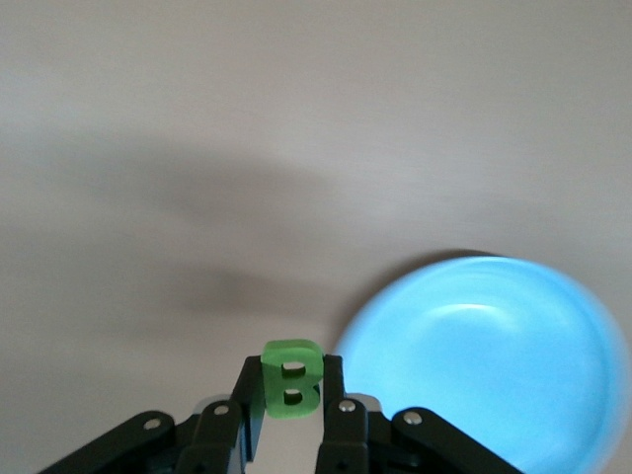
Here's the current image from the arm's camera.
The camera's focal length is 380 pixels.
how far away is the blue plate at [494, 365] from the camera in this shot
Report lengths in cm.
27.3 cm.
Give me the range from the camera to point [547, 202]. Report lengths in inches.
10.3 in.
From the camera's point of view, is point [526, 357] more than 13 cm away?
Yes.
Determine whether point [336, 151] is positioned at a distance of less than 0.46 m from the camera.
Yes.
